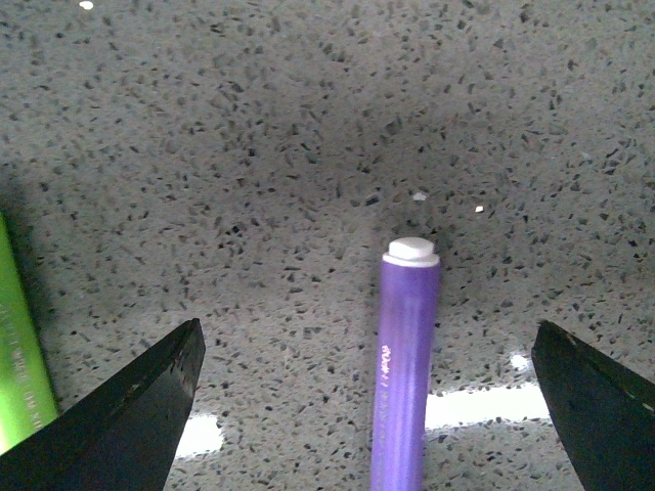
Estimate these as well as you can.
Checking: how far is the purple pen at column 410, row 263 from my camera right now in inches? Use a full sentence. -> The purple pen appears at a camera distance of 4.3 in.
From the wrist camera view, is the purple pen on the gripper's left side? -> no
